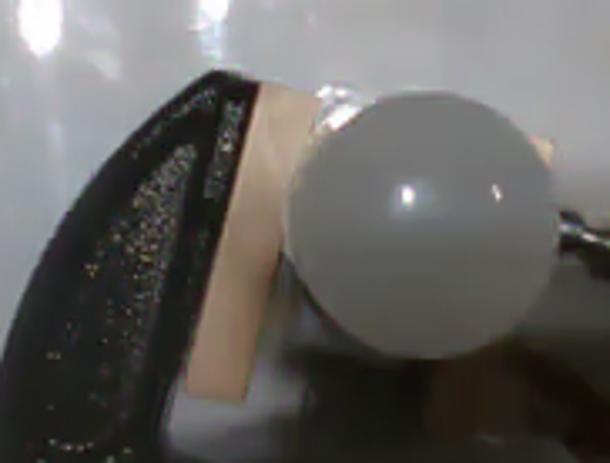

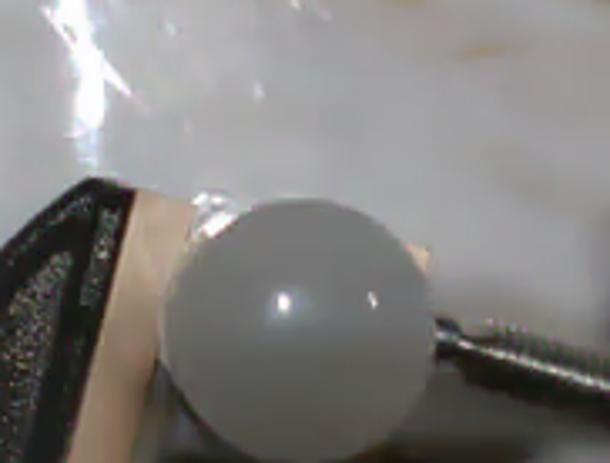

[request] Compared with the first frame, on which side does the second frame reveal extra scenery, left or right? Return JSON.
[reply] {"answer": "right"}
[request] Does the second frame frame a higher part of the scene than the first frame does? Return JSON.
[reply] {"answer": "yes"}
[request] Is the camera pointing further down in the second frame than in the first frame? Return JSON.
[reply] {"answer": "no"}
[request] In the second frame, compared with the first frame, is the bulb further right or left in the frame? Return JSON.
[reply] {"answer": "left"}
